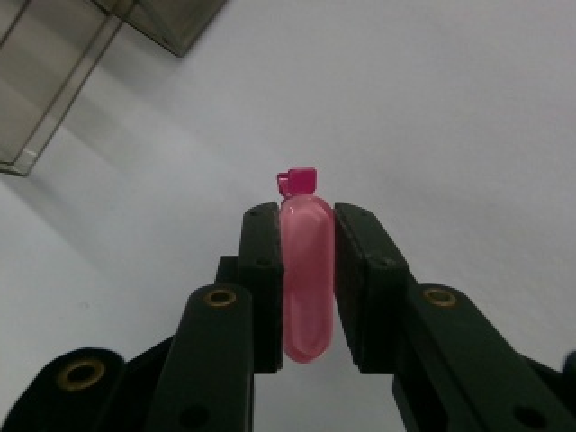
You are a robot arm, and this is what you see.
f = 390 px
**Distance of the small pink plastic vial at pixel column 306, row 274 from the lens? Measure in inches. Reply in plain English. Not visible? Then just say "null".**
Looks like 3.8 inches.

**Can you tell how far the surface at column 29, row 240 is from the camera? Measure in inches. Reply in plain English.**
6.6 inches, roughly.

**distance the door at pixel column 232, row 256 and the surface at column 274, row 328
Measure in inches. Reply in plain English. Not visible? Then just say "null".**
null

